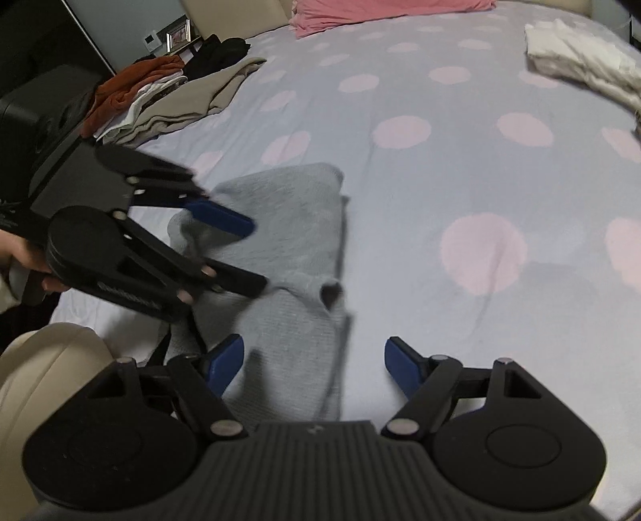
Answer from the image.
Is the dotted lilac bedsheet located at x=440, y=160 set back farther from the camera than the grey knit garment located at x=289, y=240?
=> yes
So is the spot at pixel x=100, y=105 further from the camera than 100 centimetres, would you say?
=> no
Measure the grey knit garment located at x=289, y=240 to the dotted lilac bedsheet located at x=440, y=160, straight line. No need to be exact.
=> 17 centimetres
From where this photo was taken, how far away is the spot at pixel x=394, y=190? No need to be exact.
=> 25 centimetres
